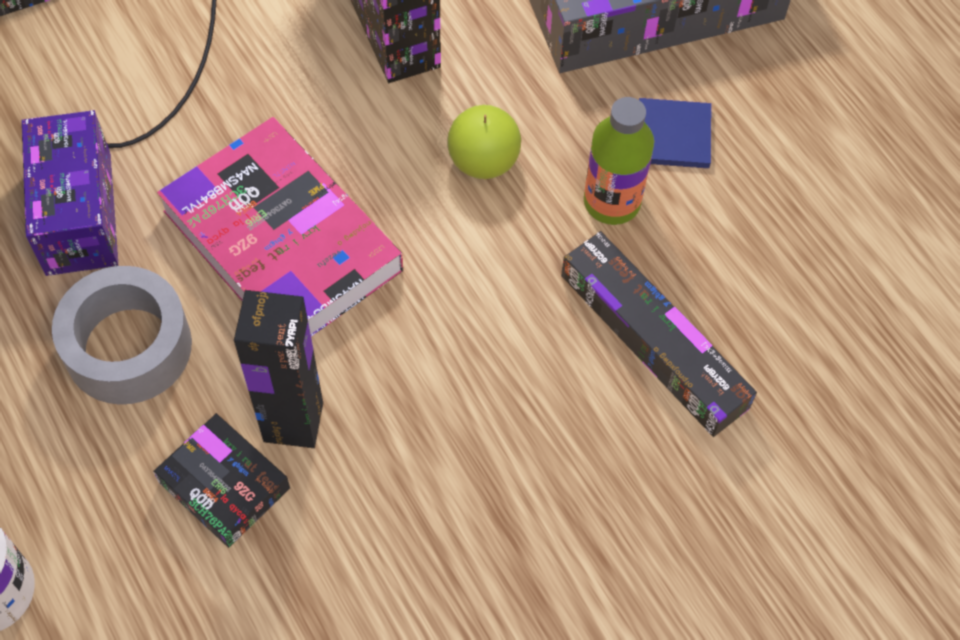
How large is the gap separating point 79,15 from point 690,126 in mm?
624

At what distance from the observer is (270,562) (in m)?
1.221

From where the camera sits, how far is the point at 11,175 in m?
1.392

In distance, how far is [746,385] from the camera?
1263 mm

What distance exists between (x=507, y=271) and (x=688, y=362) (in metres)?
0.194

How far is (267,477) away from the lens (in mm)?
1225

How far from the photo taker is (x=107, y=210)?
4.360ft

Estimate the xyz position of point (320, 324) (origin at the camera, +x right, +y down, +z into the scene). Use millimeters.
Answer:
(-144, 4, 1318)

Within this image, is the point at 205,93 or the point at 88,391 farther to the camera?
the point at 205,93

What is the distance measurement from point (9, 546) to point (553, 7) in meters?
0.703

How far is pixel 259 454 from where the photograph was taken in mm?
1234

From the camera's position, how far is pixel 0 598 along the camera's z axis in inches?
44.88

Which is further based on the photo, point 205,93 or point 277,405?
point 205,93

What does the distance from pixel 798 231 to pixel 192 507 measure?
2.006 ft

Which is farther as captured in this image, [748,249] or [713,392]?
[748,249]

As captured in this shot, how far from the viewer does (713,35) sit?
58.32 inches

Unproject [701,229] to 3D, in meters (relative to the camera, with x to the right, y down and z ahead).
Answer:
(0.208, -0.085, 1.378)
